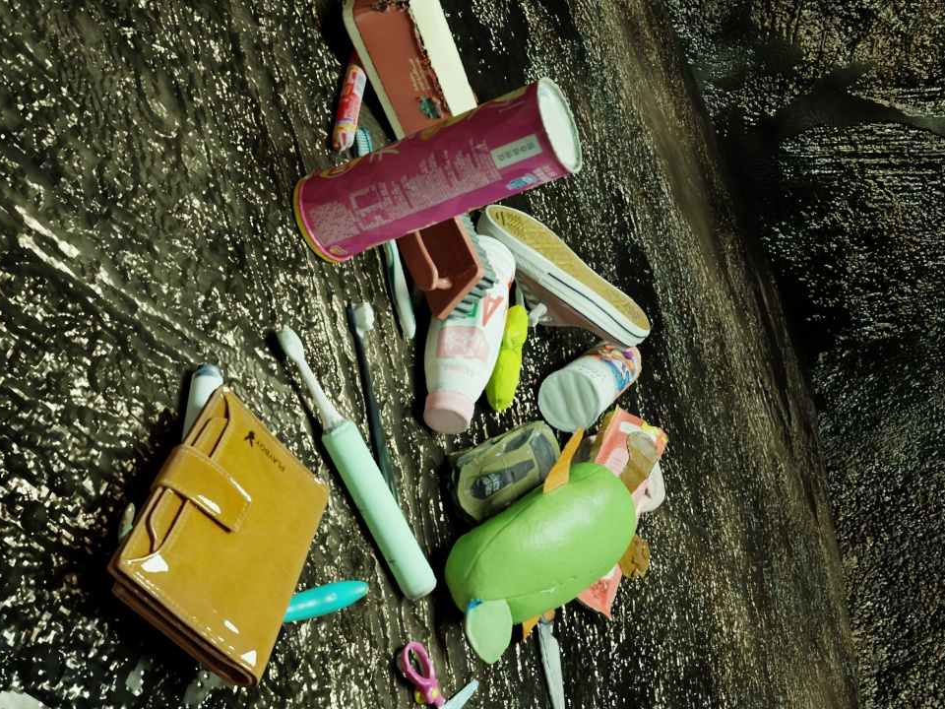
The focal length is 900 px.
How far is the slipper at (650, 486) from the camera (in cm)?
112.0
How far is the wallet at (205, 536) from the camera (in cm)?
48.8
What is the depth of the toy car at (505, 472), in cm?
81.6
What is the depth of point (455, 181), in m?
0.63
